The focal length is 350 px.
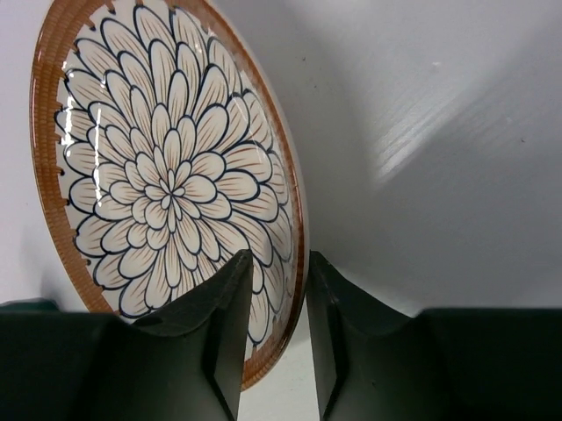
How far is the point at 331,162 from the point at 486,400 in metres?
0.117

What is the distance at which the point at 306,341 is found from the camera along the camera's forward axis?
0.170 metres

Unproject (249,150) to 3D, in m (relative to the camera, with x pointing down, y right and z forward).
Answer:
(-0.025, -0.012, 0.150)

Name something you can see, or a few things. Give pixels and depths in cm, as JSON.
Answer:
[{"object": "plate", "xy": [176, 175], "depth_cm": 18.5}]

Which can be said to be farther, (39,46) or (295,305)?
(39,46)

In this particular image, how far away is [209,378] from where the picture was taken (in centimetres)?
6.4

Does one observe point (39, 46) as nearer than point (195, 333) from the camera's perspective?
No

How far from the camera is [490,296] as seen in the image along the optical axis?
11.8 cm

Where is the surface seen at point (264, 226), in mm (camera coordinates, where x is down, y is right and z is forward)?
(8, -6, 154)

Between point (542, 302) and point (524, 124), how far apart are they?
0.057 meters

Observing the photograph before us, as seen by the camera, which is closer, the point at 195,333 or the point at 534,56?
the point at 195,333

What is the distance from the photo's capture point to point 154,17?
15.5 cm

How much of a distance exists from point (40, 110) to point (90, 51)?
0.053 metres

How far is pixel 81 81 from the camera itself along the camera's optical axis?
196 mm

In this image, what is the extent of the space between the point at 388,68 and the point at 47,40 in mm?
179

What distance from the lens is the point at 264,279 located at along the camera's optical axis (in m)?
0.158

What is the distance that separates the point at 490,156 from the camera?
109mm

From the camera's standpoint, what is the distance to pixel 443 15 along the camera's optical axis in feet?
0.353
